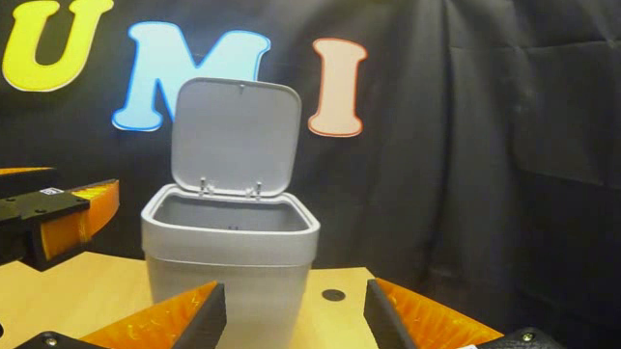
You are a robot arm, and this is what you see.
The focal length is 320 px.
Query: Quick sanity check: point [231, 64] more than 20 inches out from the camera?
Result: yes
Query: I'm wondering how far point [402, 339] is from point [240, 15].
Result: Around 31.6 inches, point to point.
Query: Please tell me the depth of point [402, 339] as seen from the camera.
Result: 3.7 inches, roughly.
